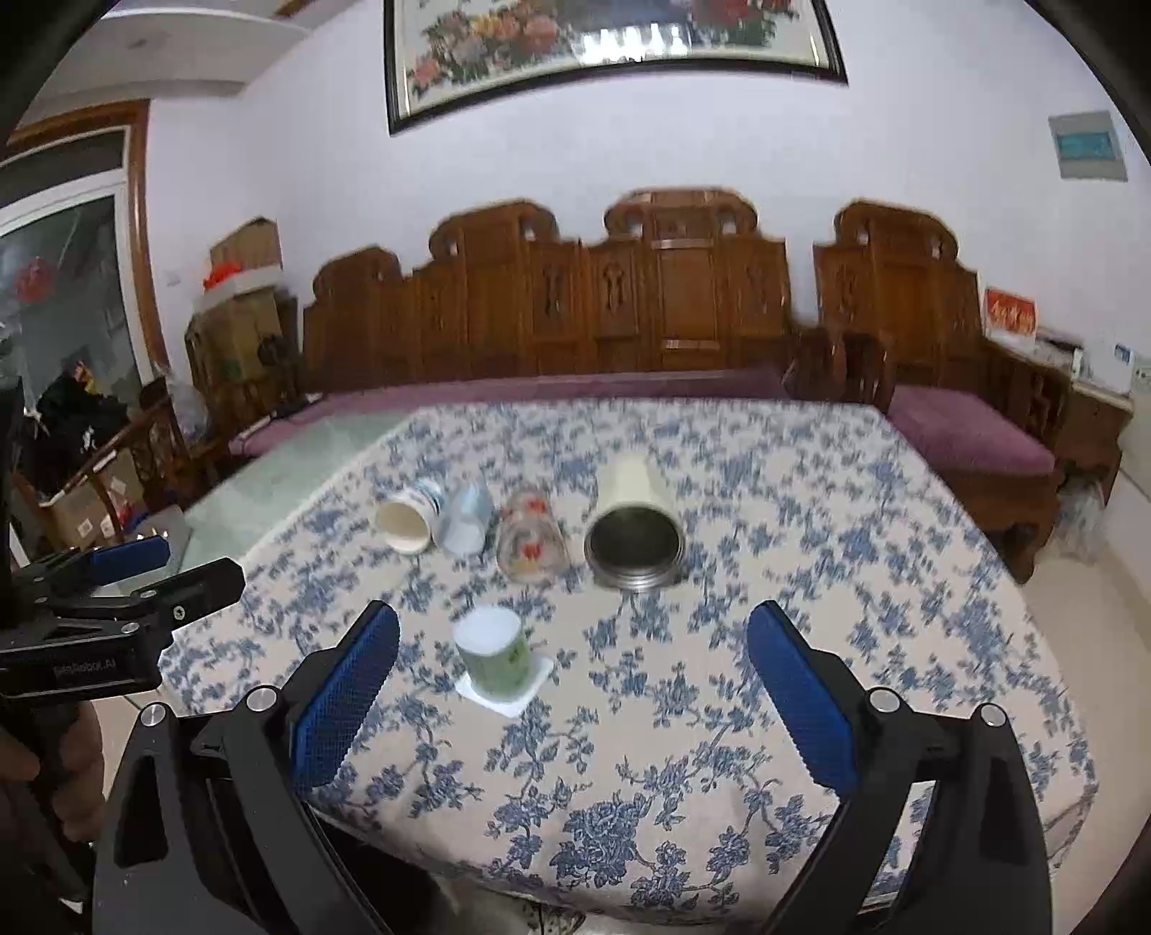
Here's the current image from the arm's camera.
Image-space vertical direction needed to move the paper cup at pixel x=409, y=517 onto the white coaster at pixel x=541, y=667: up or down? Return JSON. -> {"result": "down"}
Looking at this image, is the paper cup too wide for a gripper whose fingers open to 30 millimeters? Return JSON. -> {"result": true}
